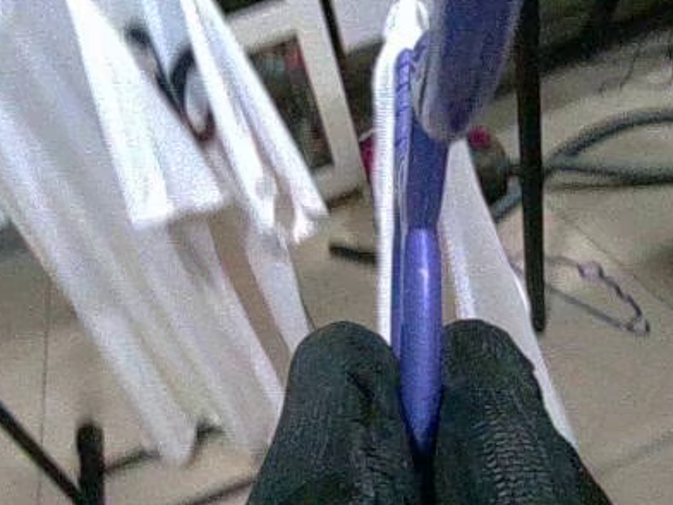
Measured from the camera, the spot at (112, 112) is 63.7 cm away.
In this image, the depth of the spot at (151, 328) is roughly 98.0 cm.
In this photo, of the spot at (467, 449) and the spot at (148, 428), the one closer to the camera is the spot at (467, 449).
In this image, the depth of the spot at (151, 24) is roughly 65.5 cm.
